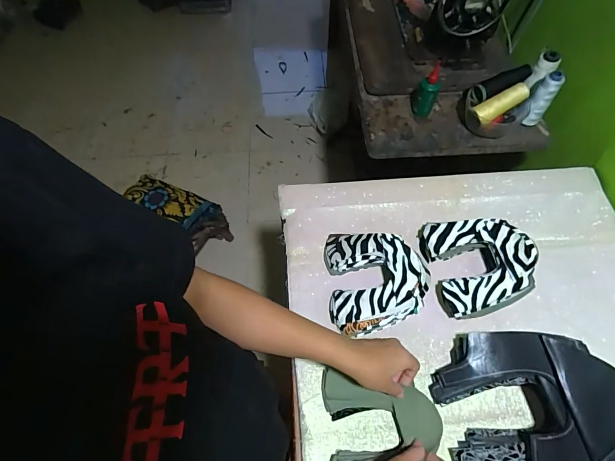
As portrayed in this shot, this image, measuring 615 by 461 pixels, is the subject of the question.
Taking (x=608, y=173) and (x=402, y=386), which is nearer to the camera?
(x=402, y=386)

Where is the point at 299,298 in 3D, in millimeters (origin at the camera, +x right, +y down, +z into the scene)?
(-15, 115, 597)

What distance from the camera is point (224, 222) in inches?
51.44

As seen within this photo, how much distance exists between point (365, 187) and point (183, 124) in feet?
4.638

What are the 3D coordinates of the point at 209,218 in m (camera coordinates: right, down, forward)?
(-0.344, -0.042, 1.239)

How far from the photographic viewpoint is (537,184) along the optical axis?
2.272 feet

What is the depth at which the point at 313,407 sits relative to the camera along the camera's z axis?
1.661 feet

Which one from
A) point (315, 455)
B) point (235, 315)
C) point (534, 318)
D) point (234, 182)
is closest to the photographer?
point (235, 315)

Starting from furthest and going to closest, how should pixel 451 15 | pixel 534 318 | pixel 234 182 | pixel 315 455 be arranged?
pixel 234 182 > pixel 451 15 > pixel 534 318 > pixel 315 455

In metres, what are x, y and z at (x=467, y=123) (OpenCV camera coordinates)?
(0.343, -0.229, 0.775)

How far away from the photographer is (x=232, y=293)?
0.390 m

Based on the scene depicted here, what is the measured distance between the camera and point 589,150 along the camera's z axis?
2.349 feet

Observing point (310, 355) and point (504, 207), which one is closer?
point (310, 355)

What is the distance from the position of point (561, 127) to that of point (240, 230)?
1.150 metres

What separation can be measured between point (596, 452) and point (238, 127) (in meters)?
1.737

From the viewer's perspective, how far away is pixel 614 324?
558mm

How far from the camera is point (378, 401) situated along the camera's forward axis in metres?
0.498

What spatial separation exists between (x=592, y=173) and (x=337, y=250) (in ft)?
1.713

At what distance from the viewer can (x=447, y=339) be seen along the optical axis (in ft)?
1.825

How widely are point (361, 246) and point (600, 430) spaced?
1.211ft

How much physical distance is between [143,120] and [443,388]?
1.789 metres

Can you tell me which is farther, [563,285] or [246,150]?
[246,150]

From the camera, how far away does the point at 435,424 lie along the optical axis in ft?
1.532
